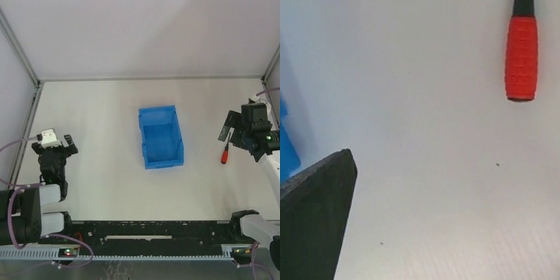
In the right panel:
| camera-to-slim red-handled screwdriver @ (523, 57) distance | 301 mm. |
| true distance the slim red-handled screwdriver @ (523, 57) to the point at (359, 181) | 161 mm. |
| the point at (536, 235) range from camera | 345 mm. |
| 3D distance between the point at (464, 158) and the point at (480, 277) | 95 mm. |
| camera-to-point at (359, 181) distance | 373 mm. |
